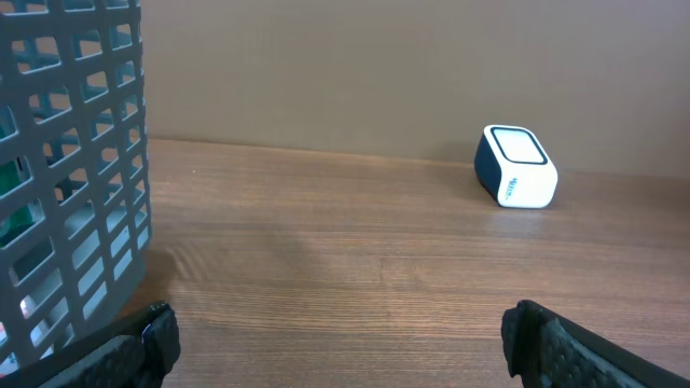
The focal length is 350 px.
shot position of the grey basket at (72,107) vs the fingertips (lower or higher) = higher
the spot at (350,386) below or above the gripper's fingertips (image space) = below
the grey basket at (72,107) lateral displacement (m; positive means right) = -0.148
